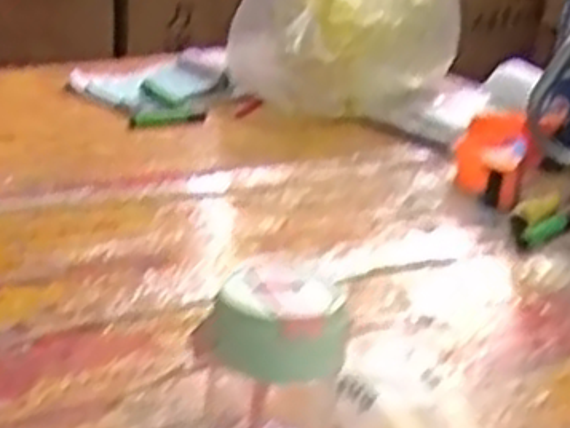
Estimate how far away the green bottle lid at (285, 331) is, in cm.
61.5
